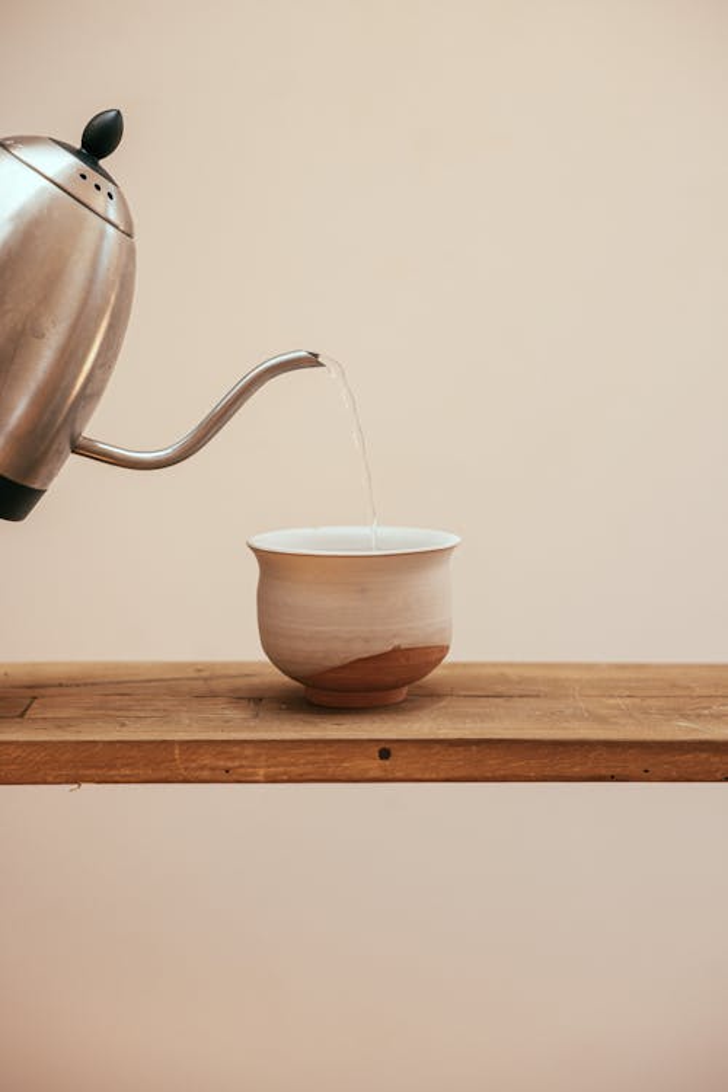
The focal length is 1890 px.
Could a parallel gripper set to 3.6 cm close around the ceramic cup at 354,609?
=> No
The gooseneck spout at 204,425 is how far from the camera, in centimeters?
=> 89.6 cm
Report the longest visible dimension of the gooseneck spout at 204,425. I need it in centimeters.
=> 11.9 cm
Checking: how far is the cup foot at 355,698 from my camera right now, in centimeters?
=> 88.8 cm
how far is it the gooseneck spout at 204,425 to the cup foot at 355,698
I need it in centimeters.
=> 14.7 cm
